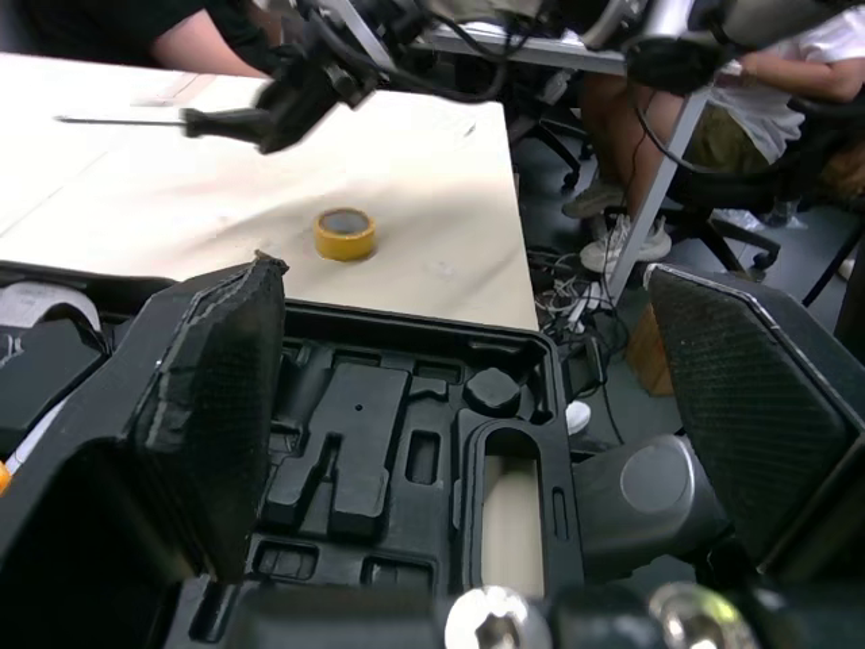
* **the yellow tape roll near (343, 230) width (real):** 4 cm
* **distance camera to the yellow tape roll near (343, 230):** 40 cm
